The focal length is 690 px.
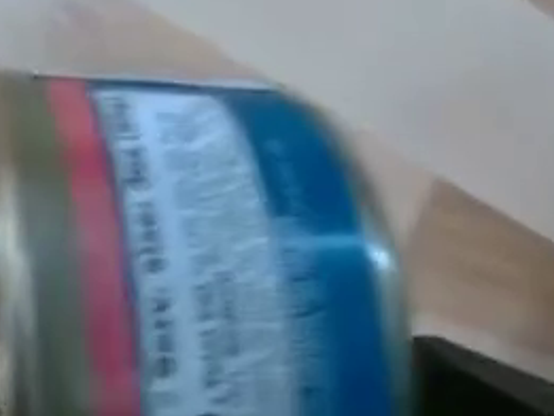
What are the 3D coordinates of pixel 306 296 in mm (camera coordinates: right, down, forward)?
(3, 11, 83)

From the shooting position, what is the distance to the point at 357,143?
15.4 cm

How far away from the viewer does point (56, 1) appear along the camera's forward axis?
0.130 metres

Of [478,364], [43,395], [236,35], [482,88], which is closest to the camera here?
[43,395]

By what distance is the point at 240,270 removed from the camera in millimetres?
80

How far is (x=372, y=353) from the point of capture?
8.7 cm

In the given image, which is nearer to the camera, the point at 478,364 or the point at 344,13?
the point at 478,364

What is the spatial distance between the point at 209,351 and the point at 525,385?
42mm

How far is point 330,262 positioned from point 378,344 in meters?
0.012

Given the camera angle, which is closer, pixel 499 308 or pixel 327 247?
pixel 327 247

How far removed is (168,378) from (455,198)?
10.6 centimetres

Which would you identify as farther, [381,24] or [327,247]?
[381,24]

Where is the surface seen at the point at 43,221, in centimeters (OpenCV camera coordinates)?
(-2.5, 0.1, 7.2)

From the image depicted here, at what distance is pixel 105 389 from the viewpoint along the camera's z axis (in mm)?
71

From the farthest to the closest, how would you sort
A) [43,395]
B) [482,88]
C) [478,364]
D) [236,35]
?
[482,88] > [236,35] > [478,364] > [43,395]

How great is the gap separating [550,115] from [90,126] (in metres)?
0.122

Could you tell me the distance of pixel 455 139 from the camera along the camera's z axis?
0.162 metres

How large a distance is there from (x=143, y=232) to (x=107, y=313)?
10 mm

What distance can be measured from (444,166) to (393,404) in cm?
8.3

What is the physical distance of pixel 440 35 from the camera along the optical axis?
15.8cm

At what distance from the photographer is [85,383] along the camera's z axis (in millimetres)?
70

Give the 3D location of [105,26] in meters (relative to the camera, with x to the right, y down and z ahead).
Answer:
(-0.034, -0.036, 0.134)

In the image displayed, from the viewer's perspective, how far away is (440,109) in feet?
0.526
